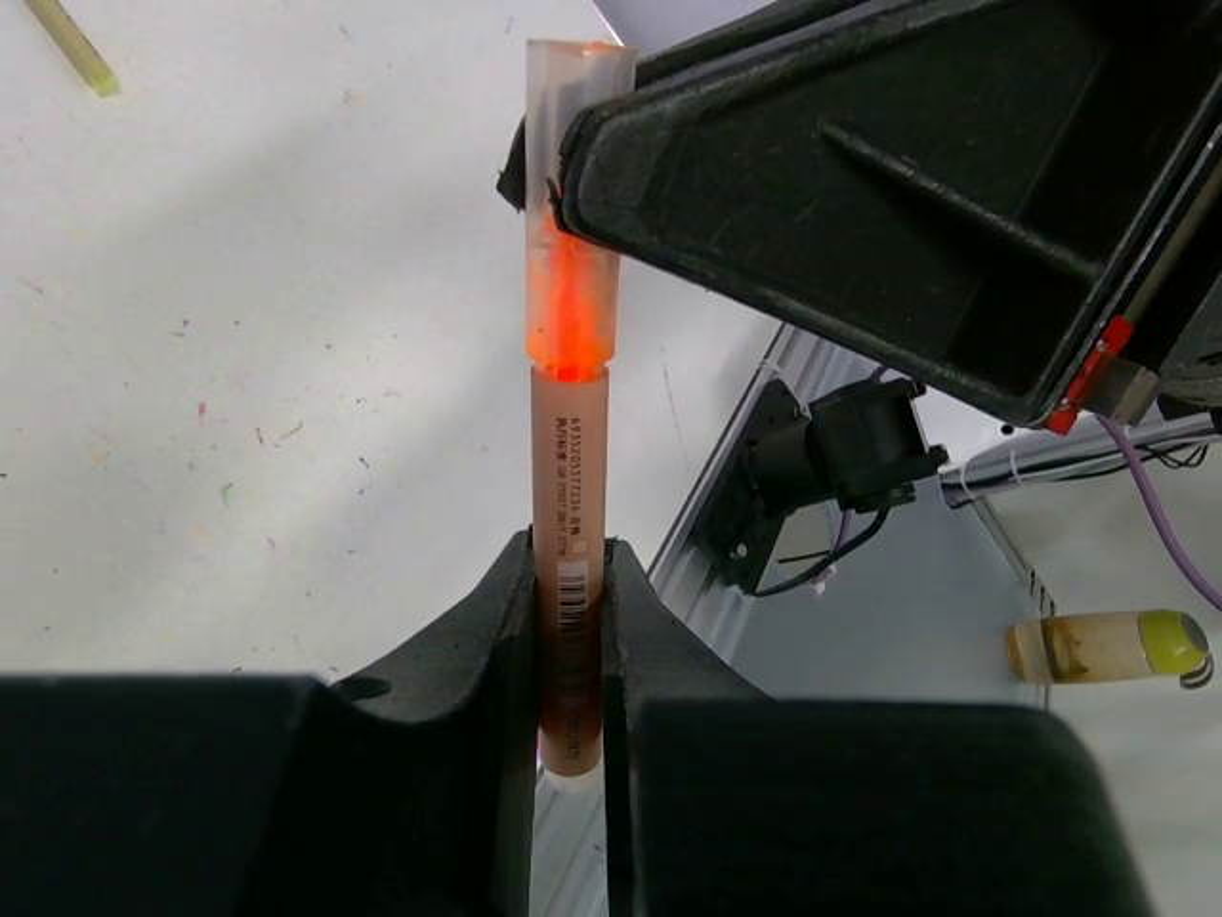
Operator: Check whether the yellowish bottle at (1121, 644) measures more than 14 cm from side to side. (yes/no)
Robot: No.
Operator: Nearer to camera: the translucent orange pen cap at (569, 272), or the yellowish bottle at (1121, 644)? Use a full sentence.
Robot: Checking the translucent orange pen cap at (569, 272) against the yellowish bottle at (1121, 644), the one with less depth is the translucent orange pen cap.
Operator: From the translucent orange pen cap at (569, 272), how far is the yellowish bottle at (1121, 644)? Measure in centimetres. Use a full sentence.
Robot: The estimated distance from the yellowish bottle at (1121, 644) to the translucent orange pen cap at (569, 272) is 88.6 cm.
